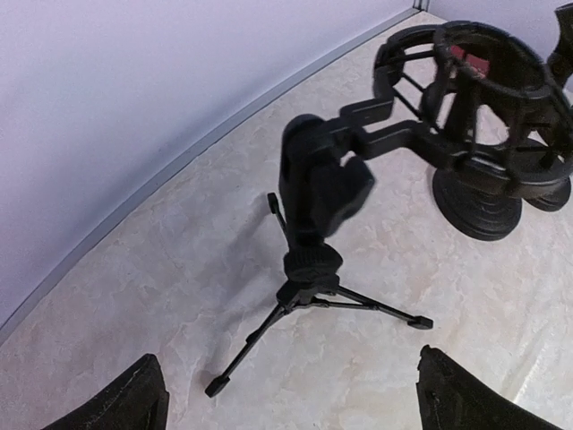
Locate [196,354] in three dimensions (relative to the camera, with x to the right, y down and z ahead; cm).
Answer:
(-7.7, 11.7, 24.3)

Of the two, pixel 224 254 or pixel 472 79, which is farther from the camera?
pixel 224 254

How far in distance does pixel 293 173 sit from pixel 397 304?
0.207 meters

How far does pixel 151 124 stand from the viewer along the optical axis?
312 millimetres

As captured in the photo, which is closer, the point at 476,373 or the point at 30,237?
the point at 476,373

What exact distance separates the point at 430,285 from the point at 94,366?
1.053 feet

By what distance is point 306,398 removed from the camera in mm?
222

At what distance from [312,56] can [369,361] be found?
42.6 cm

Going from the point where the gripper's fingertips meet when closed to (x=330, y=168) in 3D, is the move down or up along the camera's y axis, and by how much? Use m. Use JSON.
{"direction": "up", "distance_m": 0.064}

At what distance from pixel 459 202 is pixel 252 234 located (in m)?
0.212

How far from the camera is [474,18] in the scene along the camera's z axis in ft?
1.820

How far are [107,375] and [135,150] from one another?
23.3 centimetres

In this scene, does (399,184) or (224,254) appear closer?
(224,254)

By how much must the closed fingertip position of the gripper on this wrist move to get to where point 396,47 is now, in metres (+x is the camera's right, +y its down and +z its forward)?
(0.045, -0.123, 0.023)

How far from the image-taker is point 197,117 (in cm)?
35.9

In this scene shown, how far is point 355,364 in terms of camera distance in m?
0.234

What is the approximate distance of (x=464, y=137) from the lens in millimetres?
92

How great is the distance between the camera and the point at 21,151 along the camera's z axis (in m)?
0.207

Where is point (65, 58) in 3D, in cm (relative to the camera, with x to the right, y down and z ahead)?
(-18.5, -13.1, 19.6)

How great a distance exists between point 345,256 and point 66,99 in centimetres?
29.1

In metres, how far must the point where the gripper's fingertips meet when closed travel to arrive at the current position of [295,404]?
0.159

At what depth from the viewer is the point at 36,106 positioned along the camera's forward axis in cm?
19.7

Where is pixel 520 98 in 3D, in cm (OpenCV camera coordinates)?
(7.8, -3.9, 8.1)

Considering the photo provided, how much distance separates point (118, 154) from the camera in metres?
0.300

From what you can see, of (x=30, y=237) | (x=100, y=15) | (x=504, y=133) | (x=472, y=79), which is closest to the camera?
(x=472, y=79)

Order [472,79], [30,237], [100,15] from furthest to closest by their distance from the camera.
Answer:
[30,237]
[100,15]
[472,79]

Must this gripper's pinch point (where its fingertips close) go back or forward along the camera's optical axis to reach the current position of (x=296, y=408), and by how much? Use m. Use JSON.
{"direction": "forward", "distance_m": 0.124}
